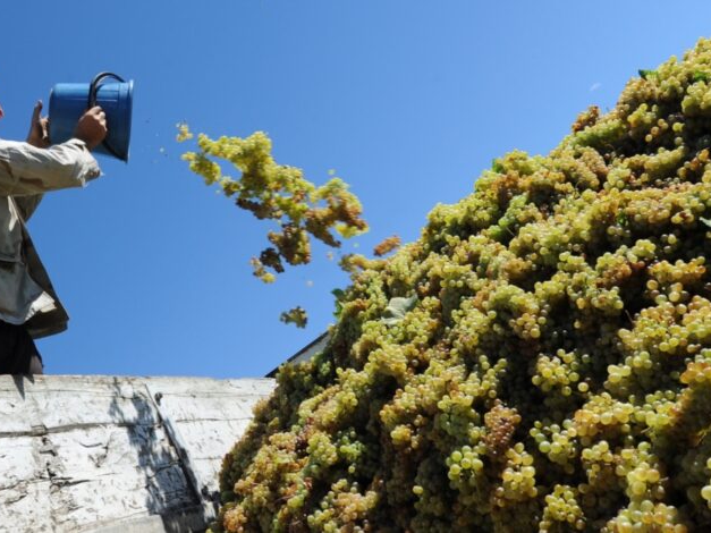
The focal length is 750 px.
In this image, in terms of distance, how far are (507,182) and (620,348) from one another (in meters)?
1.04

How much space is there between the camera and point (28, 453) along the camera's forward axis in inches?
112

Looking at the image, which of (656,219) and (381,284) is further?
(381,284)

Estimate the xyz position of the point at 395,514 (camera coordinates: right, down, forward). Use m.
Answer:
(0.12, 0.76, 2.31)

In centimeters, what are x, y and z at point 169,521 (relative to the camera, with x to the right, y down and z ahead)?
(-78, 107, 313)

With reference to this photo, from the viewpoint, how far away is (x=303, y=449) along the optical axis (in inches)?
112

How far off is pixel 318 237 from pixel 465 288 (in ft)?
4.83

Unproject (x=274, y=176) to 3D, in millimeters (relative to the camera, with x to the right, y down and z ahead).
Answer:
(-416, -466, 3865)

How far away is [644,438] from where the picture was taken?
1771 mm

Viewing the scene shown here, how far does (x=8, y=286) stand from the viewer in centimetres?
340

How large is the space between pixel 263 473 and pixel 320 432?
0.31 m

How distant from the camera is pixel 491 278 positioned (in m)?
2.51

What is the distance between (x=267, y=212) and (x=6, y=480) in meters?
1.81

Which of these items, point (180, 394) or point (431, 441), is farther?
point (180, 394)

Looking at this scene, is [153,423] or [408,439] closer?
[408,439]

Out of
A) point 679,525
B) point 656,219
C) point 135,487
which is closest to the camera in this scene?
point 679,525

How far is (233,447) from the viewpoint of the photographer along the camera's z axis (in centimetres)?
350

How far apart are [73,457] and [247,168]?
1636 millimetres

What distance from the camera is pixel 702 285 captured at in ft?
6.50

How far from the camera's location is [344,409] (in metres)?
2.69

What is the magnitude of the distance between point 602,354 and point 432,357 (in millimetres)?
636

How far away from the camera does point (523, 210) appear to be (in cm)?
268

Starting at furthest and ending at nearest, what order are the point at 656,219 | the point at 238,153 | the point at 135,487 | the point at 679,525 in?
1. the point at 238,153
2. the point at 135,487
3. the point at 656,219
4. the point at 679,525
